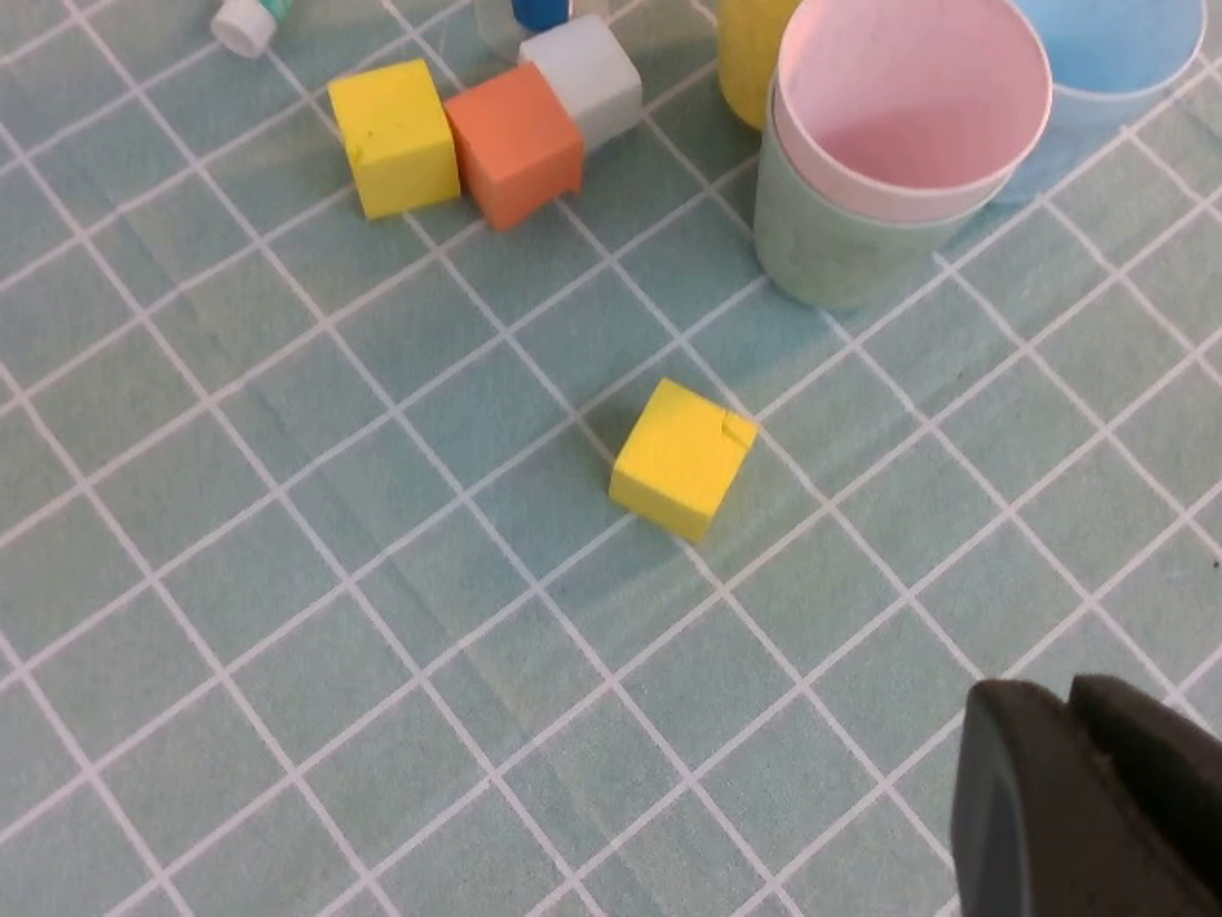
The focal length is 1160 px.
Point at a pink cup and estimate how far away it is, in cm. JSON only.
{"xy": [913, 104], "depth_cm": 38.0}
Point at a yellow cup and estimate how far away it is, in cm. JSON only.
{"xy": [736, 56], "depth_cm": 40.7}
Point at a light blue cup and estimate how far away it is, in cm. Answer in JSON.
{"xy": [1117, 52], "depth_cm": 39.4}
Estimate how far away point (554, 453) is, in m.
0.397
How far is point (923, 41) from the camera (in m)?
0.362
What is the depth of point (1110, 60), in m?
0.397
